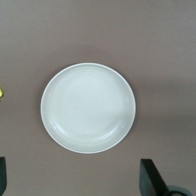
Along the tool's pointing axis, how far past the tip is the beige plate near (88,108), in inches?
13.1 inches more.

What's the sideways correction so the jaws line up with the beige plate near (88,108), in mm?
11 millimeters to the right, more or less.

